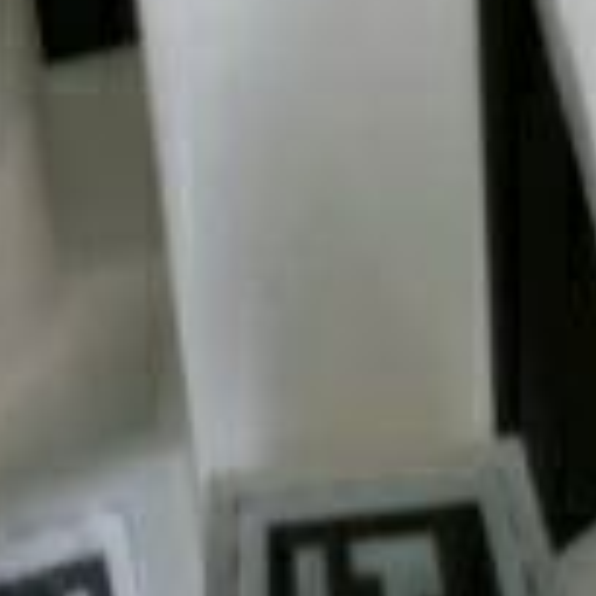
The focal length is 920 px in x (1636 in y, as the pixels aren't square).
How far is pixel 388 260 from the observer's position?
0.11 meters

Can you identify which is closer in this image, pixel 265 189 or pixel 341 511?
pixel 341 511

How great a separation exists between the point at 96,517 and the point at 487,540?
0.04 m

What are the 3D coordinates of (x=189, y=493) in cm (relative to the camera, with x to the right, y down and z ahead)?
(-1.2, 1.2, 10.4)

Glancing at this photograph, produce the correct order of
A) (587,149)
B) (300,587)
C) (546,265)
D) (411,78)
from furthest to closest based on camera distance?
(546,265)
(587,149)
(411,78)
(300,587)

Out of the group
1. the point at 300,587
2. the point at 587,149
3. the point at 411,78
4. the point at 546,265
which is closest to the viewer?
the point at 300,587

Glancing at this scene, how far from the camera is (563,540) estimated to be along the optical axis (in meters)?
0.21

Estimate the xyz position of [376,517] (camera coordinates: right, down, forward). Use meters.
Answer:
(0.007, 0.011, 0.080)

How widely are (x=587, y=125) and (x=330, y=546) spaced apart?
103 millimetres

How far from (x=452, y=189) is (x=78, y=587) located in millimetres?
49

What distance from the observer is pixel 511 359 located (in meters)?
0.20

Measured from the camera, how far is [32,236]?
0.18m

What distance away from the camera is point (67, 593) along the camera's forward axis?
10.4 cm

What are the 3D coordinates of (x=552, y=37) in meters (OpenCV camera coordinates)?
(0.047, -0.027, 0.168)

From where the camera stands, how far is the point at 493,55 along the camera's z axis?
189 mm

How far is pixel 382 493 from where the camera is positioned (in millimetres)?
82

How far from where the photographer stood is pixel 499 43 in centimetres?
18.9

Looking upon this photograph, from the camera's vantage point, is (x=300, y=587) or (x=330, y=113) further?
(x=330, y=113)

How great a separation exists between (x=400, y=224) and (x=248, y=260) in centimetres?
1.8

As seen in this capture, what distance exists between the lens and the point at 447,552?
0.08 metres

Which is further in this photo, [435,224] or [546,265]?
[546,265]

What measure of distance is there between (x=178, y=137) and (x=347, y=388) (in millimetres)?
26

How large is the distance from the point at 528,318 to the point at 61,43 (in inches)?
4.12
